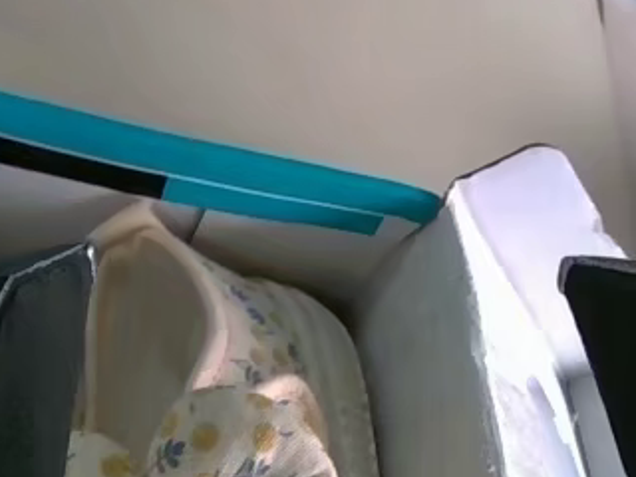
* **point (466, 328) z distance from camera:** 194 mm
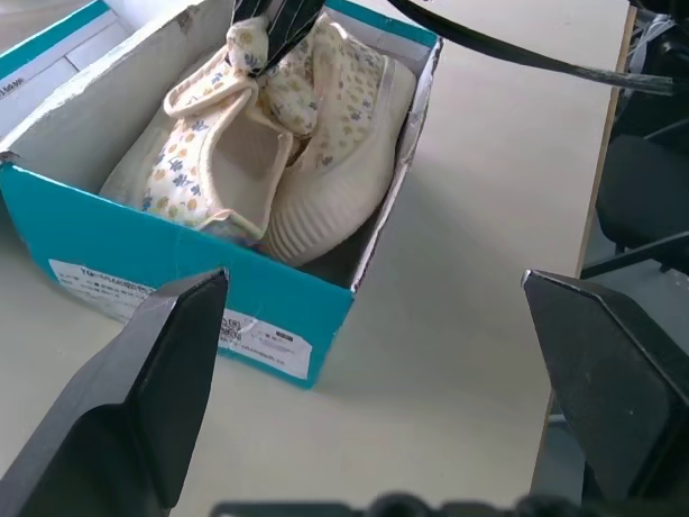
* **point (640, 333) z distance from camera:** 69 mm
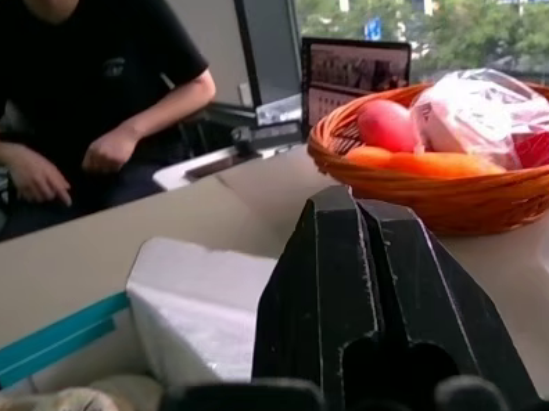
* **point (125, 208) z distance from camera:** 671 mm
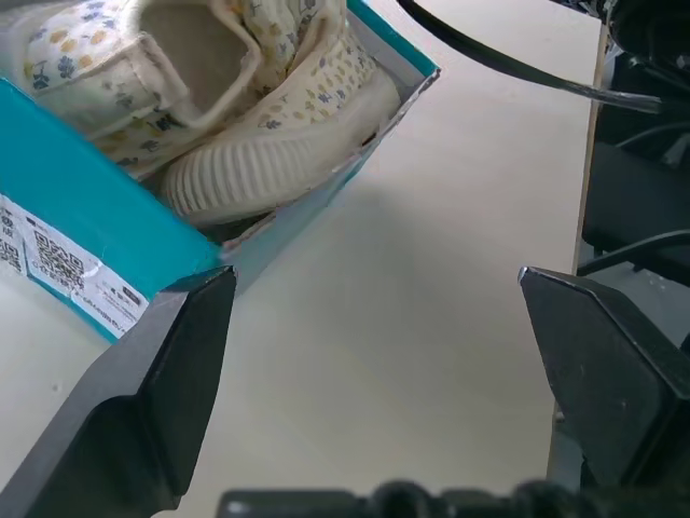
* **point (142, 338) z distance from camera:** 67 mm
